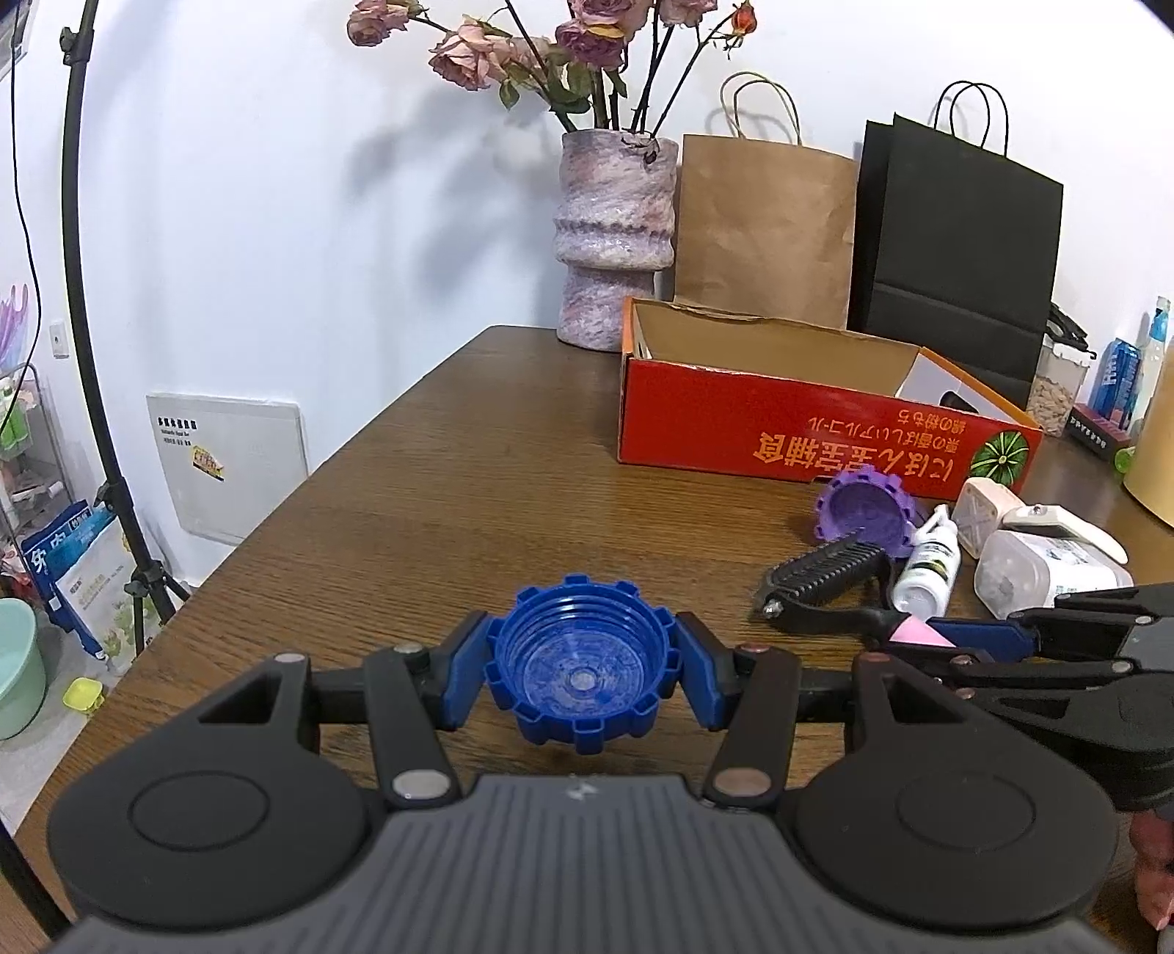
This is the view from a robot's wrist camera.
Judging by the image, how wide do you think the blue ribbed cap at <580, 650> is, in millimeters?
About 47 mm across.
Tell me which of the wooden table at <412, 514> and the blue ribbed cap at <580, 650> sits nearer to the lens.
Should be the blue ribbed cap.
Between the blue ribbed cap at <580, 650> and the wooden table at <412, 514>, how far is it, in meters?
Looks like 0.167 m.
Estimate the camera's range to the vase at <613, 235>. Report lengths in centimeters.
Its depth is about 50.5 cm.
